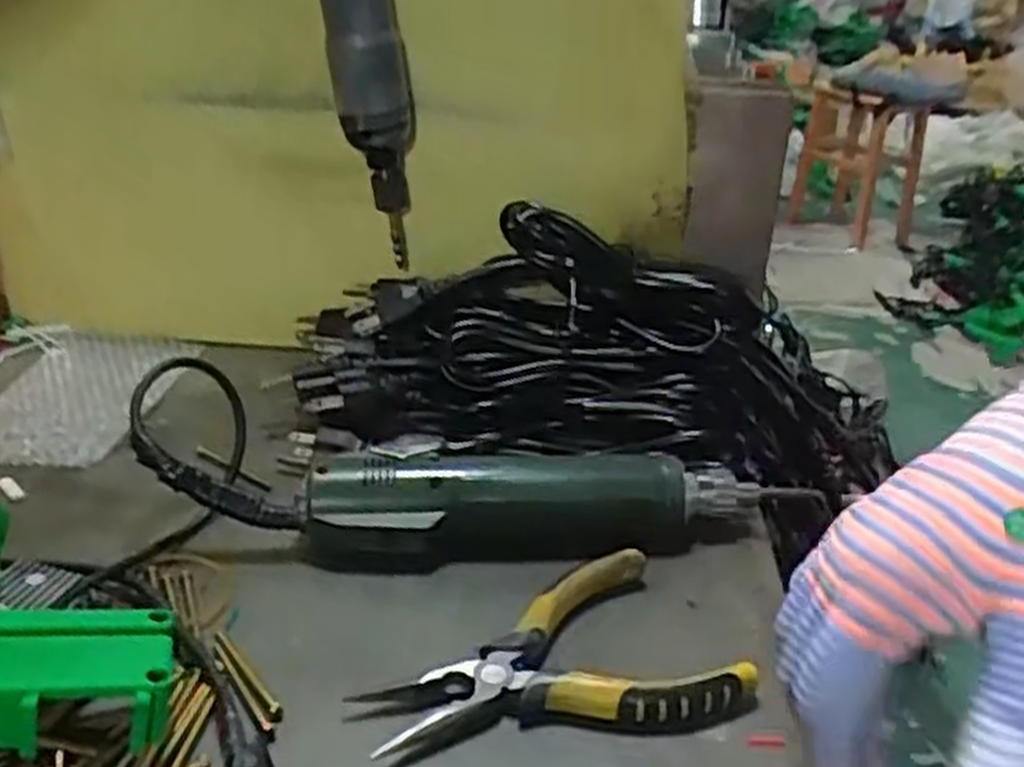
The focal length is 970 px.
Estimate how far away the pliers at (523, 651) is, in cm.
38.7
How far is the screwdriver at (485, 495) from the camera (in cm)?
47.5
